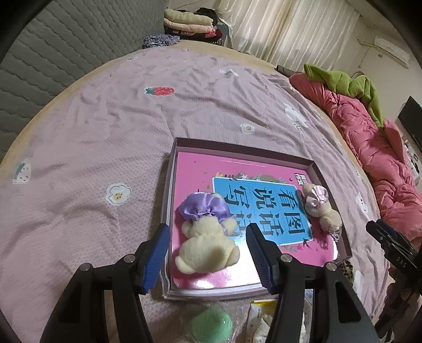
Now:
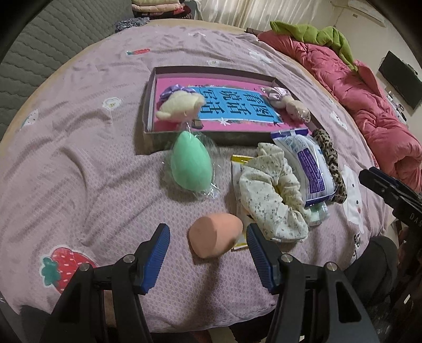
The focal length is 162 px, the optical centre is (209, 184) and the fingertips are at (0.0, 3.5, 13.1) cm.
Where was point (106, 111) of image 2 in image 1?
[110, 207]
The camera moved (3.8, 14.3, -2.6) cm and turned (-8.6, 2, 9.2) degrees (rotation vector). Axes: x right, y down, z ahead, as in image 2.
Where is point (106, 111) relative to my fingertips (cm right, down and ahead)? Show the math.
Same point in image 1: (110, 207)
Lens distortion: too large to triangulate
Depth ≈ 20.6 cm
Right of the camera ≈ -16.9 cm
Down from the camera ≈ -12.0 cm
From the fingertips = (right, down, depth) - fingertips = (-16.9, -12.0, 20.6) - (0.0, 3.5, 13.1) = (-16.9, -15.5, 7.5) cm
Between the fingers? no
